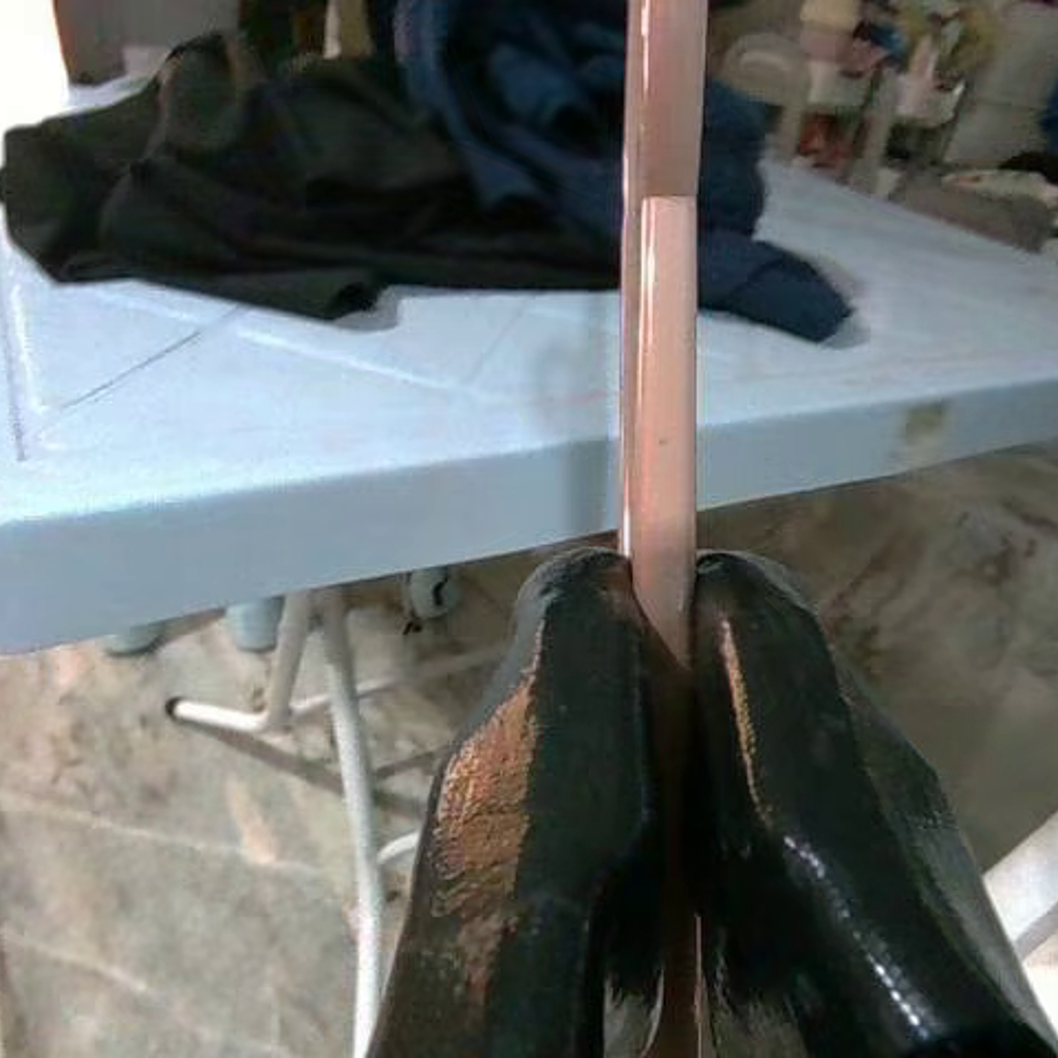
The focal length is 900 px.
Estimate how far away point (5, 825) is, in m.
1.005
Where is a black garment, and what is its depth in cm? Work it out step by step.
Pixel: (296, 192)
Opposite edges: (6, 138), (545, 216)
Size in the image = sqrt((545 - 6)**2 + (216 - 138)**2) = 545 px
True size ~ 25.2 cm
Depth = focal length * true size / size in the image = 900 * 25.2 / 545 = 41.6 cm
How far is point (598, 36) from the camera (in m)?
0.493
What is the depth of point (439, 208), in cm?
45.3
